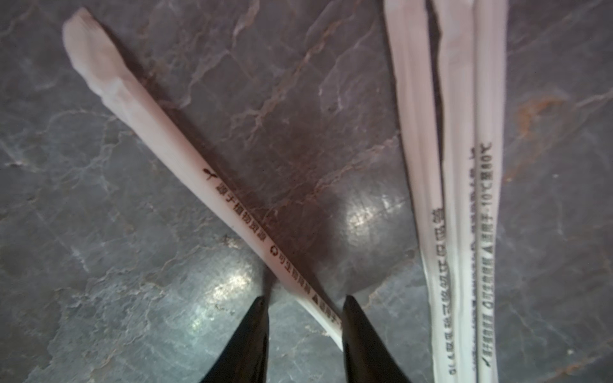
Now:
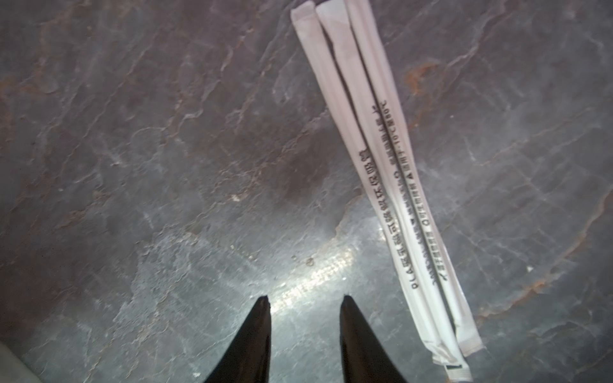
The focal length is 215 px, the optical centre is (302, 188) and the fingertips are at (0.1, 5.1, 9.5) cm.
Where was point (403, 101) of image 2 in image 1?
[505, 145]
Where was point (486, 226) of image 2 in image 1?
[544, 307]
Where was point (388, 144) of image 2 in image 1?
[474, 205]
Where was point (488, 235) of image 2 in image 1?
[543, 316]
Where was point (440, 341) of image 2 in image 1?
out of view
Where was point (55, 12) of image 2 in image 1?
out of view
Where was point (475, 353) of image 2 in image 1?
out of view
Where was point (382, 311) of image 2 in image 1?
out of view
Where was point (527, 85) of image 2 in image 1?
out of view
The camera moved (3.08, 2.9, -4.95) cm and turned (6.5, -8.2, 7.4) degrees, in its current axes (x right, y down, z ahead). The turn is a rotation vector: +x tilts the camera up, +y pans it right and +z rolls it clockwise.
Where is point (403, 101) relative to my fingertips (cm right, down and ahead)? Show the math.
Match in image 1: (505, 145)
Lens distortion: small
Without the rotation = (505, 145) rotated by (-6.5, 8.2, -7.4) degrees = (559, 134)
Disparity in x = 559 - 403 = 156 px
Pixels from centre = 559 - 302 = 257 px
Depth = (focal length · move right - pixels from centre · move ahead) / disparity = (215 · 3.08 - 257 · (-4.95)) / 156 = (662.2 - (-1272.15)) / 156 = 1934.35 / 156 = 12.4 cm
Right of the camera ≈ 5.8 cm
Down from the camera ≈ -4.6 cm
From the fingertips = (right, down, depth) - fingertips = (5.8, -4.6, 12.4) - (0.1, 5.1, 9.5) = (5.7, -9.7, 2.9) cm
Would the fingertips close on that exact spot? no
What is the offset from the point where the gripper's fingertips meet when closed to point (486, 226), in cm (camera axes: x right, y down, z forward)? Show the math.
Match in image 1: (544, 307)
Lens distortion: small
Without the rotation = (544, 307) rotated by (-6.5, 8.2, -7.4) degrees = (673, 327)
Disparity in x = 673 - 486 = 187 px
Pixels from centre = 673 - 302 = 371 px
Depth = (focal length · move right - pixels from centre · move ahead) / disparity = (215 · 3.08 - 371 · (-4.95)) / 187 = (662.2 - (-1836.45)) / 187 = 2498.65 / 187 = 13.4 cm
Right of the camera ≈ 11.5 cm
Down from the camera ≈ 2.2 cm
From the fingertips = (right, down, depth) - fingertips = (11.5, 2.2, 13.4) - (0.1, 5.1, 9.5) = (11.4, -2.9, 3.9) cm
Would the fingertips close on that exact spot? no
